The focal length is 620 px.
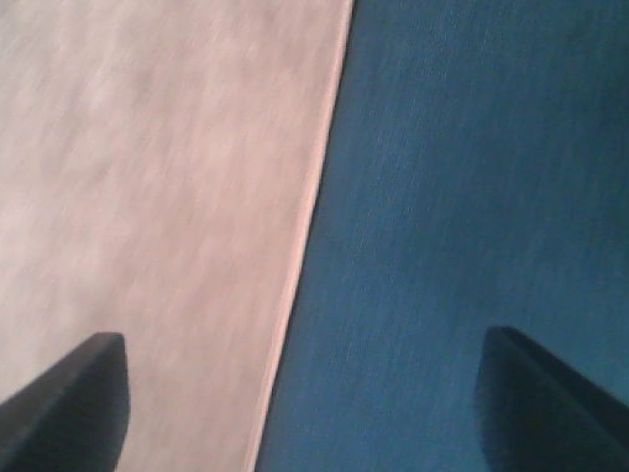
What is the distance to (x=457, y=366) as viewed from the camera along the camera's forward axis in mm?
258

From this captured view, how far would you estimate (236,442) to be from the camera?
0.945ft

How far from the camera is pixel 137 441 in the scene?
0.984 feet

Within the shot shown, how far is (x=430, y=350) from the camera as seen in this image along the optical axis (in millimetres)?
260

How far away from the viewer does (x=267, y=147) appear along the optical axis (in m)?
0.261

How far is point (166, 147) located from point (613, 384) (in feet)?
0.679

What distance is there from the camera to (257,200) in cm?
26.6

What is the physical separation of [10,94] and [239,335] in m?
0.155

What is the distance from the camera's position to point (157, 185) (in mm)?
276

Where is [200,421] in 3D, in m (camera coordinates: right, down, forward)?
(-0.053, 0.086, 0.291)

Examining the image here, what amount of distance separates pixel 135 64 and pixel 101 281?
0.101 meters

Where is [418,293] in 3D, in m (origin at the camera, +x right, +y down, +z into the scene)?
(0.043, 0.024, 0.257)

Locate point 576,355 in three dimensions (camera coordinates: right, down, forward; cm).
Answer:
(10.2, 4.6, 24.7)

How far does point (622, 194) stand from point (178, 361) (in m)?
0.199

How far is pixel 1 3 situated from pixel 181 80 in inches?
3.75

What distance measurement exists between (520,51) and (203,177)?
5.46 inches

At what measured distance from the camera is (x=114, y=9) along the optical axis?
0.268 metres

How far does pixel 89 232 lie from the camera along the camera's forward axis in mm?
288
